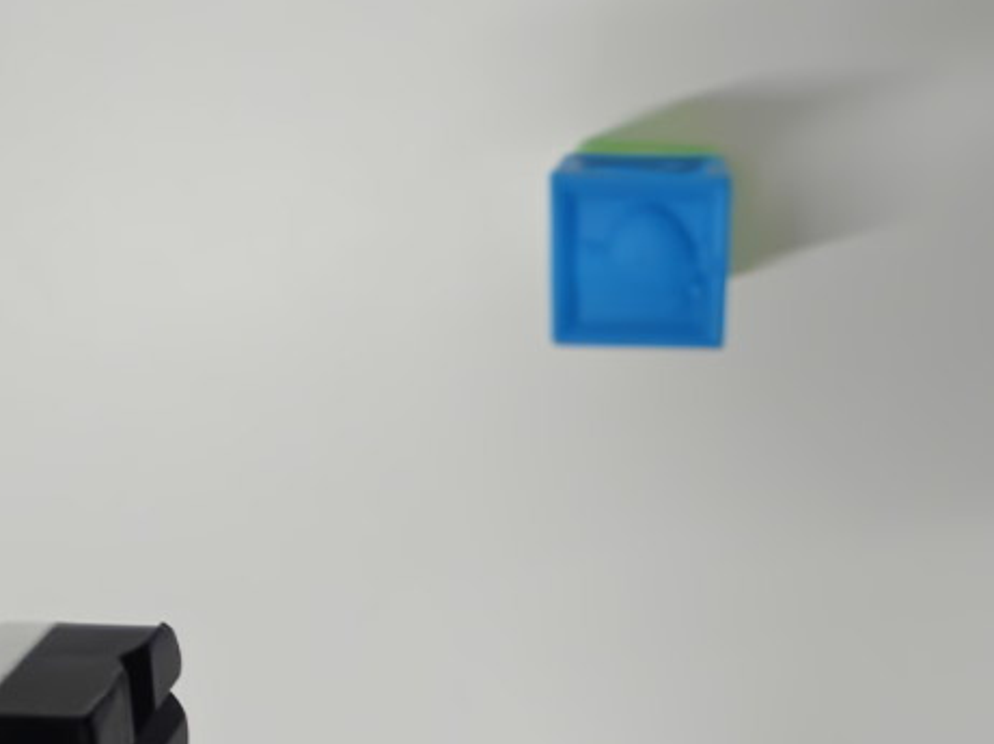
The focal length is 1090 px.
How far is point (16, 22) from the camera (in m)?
0.411
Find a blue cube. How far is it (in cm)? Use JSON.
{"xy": [643, 223], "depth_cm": 32.7}
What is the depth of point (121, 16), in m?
0.409
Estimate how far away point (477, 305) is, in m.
0.438
